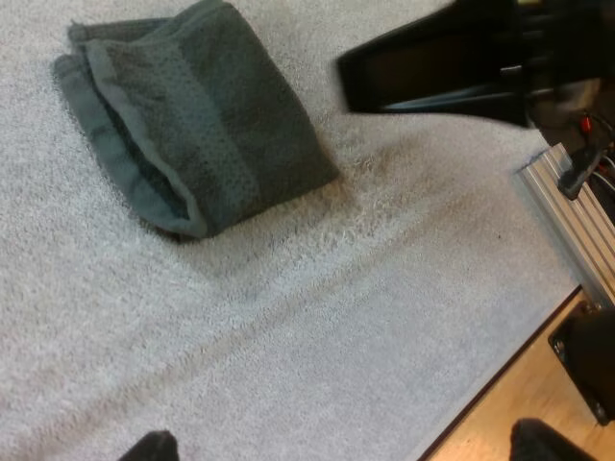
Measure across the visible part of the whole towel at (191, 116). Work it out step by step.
Physical span ≈ 14.0 cm
Edge pixels: (139, 21), (246, 217)
Span in pixels = sqrt((246 - 139)^2 + (217 - 21)^2) = 223 px
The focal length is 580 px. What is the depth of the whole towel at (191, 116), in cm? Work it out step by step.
Depth = focal length * physical span / span in pixels = 580 * 14.0 / 223 = 36.4 cm
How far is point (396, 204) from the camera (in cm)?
45.6
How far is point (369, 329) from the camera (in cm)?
40.2
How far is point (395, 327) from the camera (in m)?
0.42
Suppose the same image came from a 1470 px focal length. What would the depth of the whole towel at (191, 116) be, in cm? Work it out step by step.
Depth = focal length * physical span / span in pixels = 1470 * 14.0 / 223 = 92.3 cm
